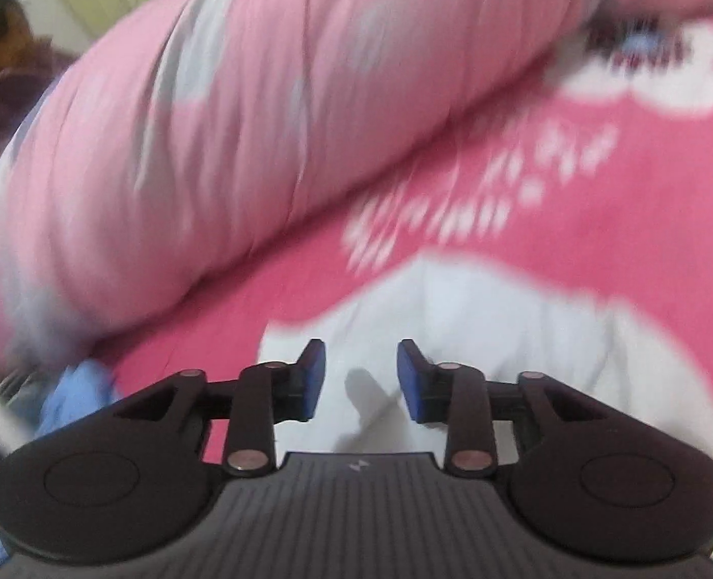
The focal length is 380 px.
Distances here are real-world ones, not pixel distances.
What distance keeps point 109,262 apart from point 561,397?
0.293 meters

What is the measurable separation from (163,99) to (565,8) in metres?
0.282

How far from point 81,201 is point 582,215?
0.332 metres

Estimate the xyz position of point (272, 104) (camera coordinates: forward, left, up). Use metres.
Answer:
(0.198, 0.049, 0.106)

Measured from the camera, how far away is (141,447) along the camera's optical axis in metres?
0.055

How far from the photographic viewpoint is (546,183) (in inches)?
8.19

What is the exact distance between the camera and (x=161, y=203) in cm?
22.7

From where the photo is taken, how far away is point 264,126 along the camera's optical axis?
0.674ft

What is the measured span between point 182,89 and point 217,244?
112 mm

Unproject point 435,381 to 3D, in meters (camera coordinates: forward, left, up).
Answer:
(0.098, -0.021, -0.025)

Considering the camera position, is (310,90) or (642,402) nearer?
(642,402)

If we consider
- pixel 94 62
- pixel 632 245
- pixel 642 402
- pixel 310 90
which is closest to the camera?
pixel 642 402

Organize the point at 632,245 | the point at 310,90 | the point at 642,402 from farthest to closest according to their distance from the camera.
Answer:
the point at 310,90, the point at 632,245, the point at 642,402

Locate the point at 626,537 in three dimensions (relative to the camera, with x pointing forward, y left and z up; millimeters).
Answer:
(34, -37, -35)

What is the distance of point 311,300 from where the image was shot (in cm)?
25.6

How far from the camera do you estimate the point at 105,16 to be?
110.4 cm

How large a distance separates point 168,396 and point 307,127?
17.7 cm

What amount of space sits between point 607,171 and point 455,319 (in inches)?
5.28

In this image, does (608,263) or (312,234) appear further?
(312,234)

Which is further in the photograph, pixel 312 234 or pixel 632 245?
pixel 312 234

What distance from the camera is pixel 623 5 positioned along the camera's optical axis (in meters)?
0.195

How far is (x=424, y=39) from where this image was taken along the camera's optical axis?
180mm

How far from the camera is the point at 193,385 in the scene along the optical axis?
0.271ft
